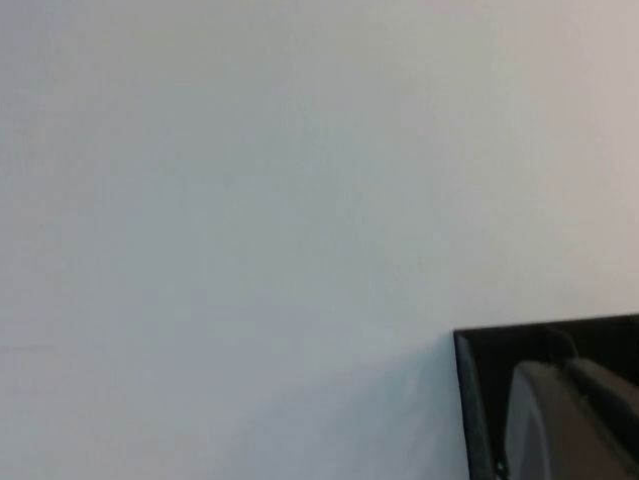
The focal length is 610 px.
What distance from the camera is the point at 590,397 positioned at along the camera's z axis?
9.4cm

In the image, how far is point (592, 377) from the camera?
10.1 cm

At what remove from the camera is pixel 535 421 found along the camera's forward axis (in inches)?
3.62

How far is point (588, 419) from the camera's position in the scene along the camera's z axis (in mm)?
87
